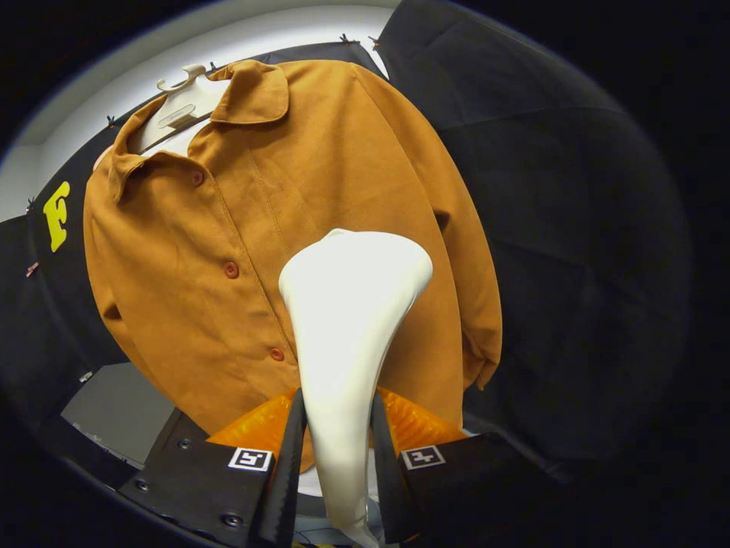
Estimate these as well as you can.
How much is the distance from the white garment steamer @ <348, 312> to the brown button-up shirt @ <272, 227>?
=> Approximately 0.116 metres
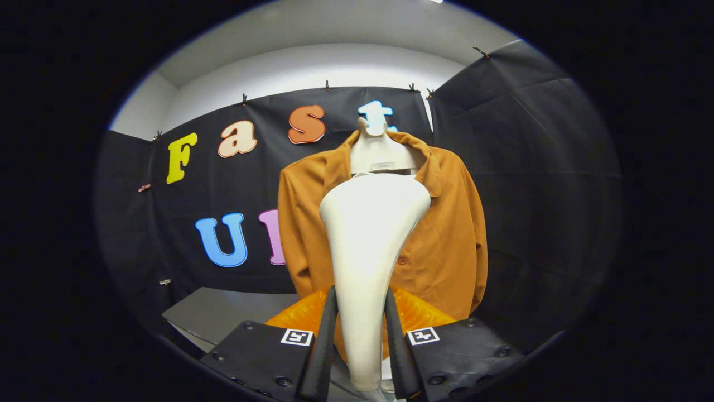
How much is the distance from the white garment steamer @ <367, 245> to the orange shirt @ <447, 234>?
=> Approximately 0.276 metres
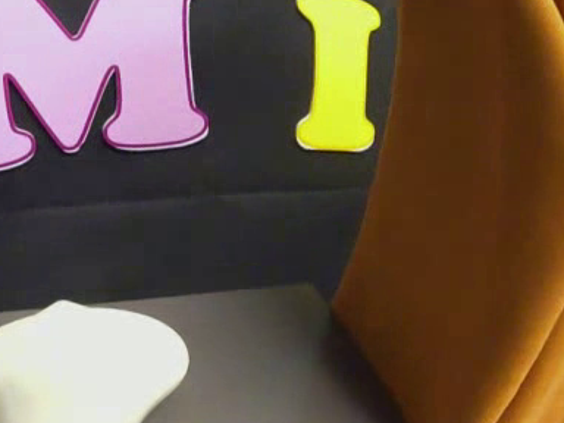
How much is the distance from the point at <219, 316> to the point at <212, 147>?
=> Approximately 0.464 metres
